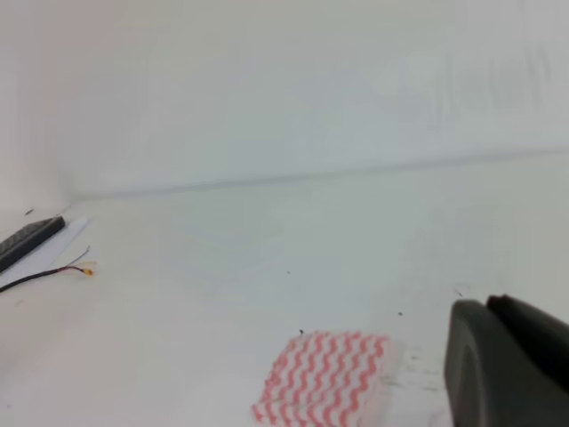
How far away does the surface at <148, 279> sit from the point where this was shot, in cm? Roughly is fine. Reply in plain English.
Along the camera's viewing axis, the surface at <148, 279> is 69cm out.

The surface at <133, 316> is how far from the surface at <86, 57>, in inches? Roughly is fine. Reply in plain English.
The distance separating the surface at <86, 57> and the surface at <133, 316> is roughly 17in.

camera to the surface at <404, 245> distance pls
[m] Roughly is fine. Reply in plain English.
The distance between the lens and the surface at <404, 245> is 0.58m.

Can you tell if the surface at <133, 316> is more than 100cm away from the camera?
no

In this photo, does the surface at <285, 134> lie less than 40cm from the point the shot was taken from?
no

